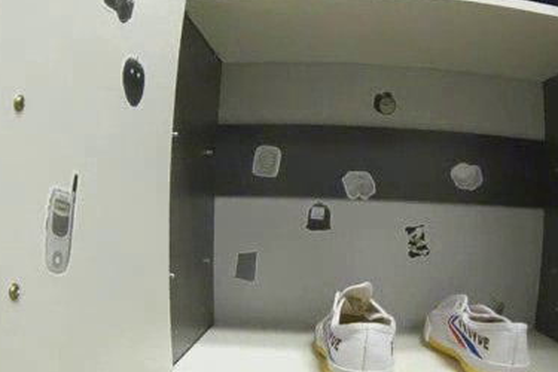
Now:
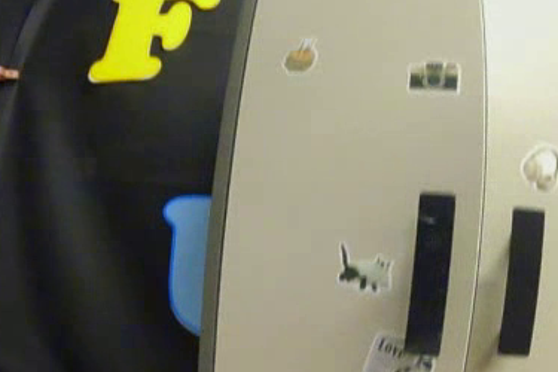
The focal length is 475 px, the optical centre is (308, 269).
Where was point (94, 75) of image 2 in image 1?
out of view
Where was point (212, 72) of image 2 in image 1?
hidden
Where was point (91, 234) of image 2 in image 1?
out of view
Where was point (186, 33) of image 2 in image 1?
out of view
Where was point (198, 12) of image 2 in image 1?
out of view
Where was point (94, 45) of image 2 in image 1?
out of view
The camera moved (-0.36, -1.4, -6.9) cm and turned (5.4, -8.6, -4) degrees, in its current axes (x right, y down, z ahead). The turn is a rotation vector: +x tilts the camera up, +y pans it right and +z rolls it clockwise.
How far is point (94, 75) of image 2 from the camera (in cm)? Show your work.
Match in image 1: out of view, so can't triangulate
Depth ≈ 91.0 cm
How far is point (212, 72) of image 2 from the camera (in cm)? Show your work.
Match in image 1: hidden, so can't triangulate
Depth ≈ 88.4 cm
